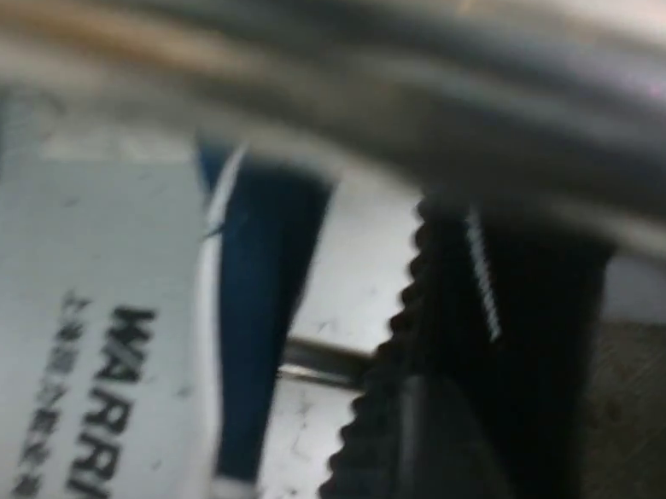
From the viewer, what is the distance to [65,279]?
14.2 centimetres

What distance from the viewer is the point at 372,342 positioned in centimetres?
25.9

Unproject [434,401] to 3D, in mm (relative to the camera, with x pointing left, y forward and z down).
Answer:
(-13, 104, 20)

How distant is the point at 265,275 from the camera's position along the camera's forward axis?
0.452 feet

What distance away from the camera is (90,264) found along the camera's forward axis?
143 mm

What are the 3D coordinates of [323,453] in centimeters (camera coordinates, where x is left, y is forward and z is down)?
(0.3, 24.5, 6.5)

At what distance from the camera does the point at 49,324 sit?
13.9 cm

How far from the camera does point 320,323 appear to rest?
256mm

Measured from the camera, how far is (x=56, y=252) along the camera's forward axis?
142 millimetres

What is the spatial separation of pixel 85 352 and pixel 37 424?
1.5 cm

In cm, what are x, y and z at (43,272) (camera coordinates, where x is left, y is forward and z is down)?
(5.4, 14.1, 0.4)

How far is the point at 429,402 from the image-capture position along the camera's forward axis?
0.103 metres

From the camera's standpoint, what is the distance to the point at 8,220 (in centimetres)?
14.2
